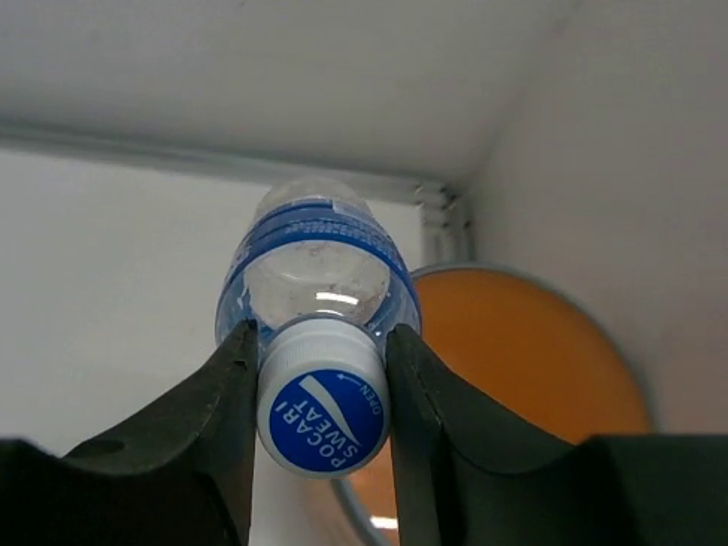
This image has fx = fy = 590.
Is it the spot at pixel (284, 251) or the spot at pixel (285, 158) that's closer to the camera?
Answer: The spot at pixel (284, 251).
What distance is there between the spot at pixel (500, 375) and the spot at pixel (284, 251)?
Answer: 418 mm.
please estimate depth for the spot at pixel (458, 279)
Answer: 466 mm.
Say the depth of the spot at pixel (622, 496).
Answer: 39 mm.
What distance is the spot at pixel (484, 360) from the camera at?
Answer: 525 mm.
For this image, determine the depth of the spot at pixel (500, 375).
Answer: 530 mm.
